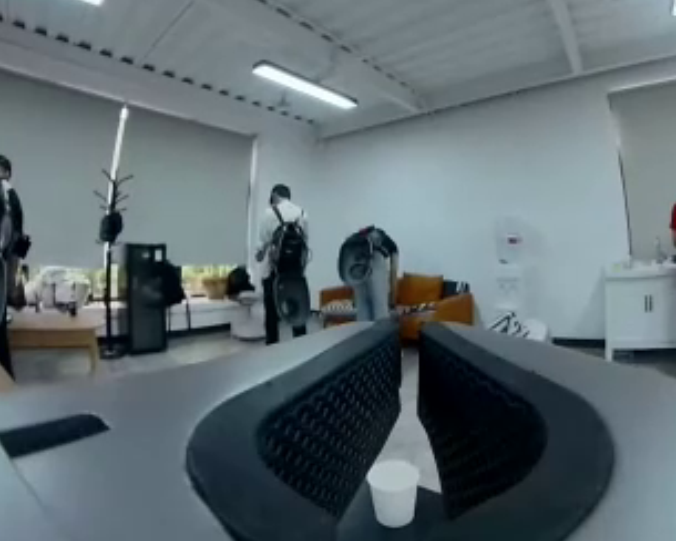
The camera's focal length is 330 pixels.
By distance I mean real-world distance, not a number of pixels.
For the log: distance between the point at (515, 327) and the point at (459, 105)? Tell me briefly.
2.40m
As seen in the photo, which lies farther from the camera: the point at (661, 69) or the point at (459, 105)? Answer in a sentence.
The point at (459, 105) is further.
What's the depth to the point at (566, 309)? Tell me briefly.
Somewhere near 2.79m.
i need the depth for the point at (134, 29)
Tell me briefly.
Close to 2.25m.
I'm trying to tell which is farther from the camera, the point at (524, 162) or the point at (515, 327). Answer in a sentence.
The point at (524, 162) lies farther out.
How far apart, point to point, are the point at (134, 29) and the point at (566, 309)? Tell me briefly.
Close to 4.63m.
